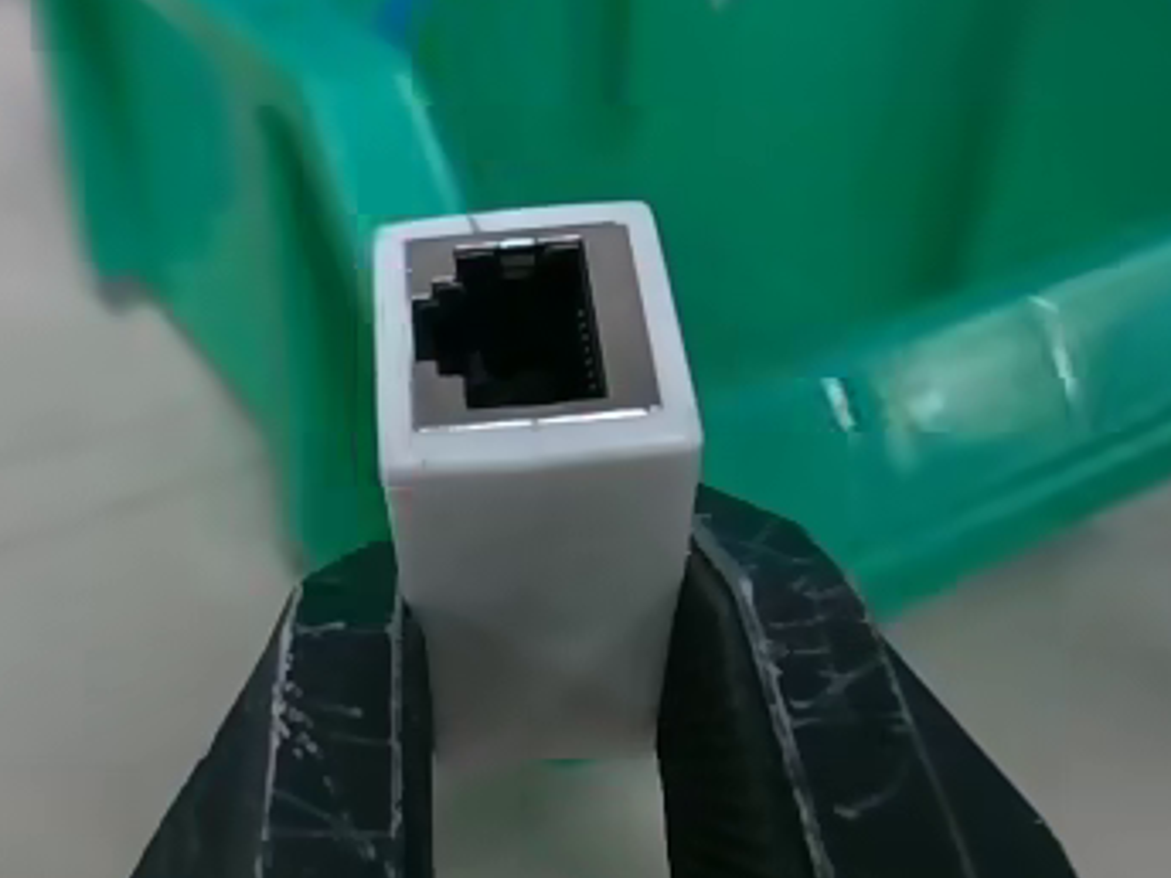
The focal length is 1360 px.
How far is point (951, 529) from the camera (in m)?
0.135
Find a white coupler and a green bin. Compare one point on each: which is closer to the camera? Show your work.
White coupler: at (532, 461), depth ≈ 7.6 cm
Green bin: at (961, 114), depth ≈ 18.5 cm
Depths: 7.6 < 18.5
Closer to the camera: white coupler
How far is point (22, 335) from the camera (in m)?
0.238
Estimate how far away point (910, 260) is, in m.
0.199
